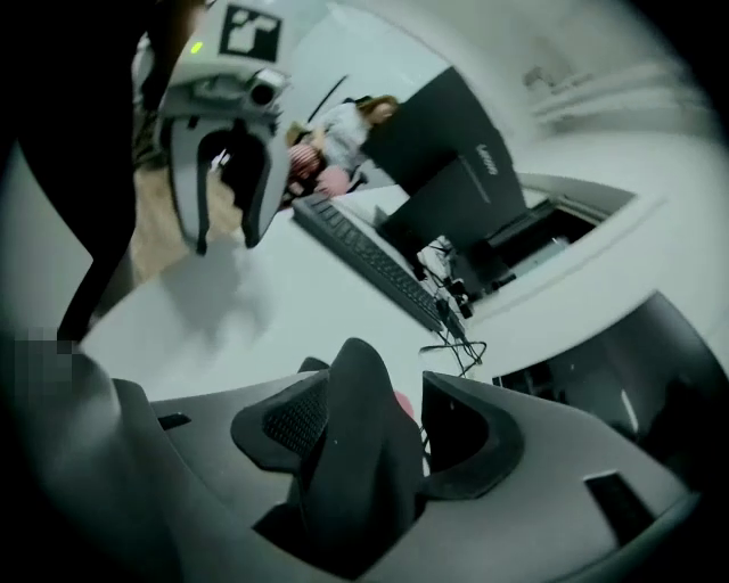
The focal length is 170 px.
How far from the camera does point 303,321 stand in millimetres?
202

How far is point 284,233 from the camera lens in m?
0.247

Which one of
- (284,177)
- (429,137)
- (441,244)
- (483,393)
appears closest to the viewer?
(483,393)

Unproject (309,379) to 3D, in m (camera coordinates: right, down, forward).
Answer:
(-0.037, 0.054, 0.094)

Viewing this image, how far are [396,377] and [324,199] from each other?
14.37 inches

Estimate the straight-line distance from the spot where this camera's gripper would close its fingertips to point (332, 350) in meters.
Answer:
0.114

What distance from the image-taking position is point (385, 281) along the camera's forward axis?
0.333 meters

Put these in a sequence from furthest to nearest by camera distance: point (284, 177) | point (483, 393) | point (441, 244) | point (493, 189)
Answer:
1. point (441, 244)
2. point (493, 189)
3. point (284, 177)
4. point (483, 393)

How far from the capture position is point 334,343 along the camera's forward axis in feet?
0.711

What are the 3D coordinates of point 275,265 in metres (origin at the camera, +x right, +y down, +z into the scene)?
(-0.127, -0.032, 0.211)

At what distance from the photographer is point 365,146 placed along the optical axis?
0.380 meters

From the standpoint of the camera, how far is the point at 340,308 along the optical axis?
0.834ft

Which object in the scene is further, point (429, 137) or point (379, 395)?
point (429, 137)

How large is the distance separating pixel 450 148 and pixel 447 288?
44.5cm

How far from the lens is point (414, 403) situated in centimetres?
25.0

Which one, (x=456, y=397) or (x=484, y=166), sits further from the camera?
(x=484, y=166)

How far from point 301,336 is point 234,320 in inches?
2.97

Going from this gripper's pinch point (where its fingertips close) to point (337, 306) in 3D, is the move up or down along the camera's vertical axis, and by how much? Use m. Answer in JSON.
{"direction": "up", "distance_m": 0.028}

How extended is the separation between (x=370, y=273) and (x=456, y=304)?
400 mm

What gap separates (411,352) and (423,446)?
16.5cm

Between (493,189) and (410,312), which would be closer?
(410,312)

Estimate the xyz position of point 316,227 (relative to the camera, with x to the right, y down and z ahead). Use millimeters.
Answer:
(-94, -107, 278)

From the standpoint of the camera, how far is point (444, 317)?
0.473 metres

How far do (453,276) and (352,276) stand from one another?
663 mm

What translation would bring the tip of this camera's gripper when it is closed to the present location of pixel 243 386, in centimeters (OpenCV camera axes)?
(-10.9, 3.5, 1.7)

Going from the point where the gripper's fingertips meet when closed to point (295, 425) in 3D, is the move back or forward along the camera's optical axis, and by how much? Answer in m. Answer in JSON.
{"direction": "back", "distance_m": 0.036}

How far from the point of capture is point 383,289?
346 millimetres
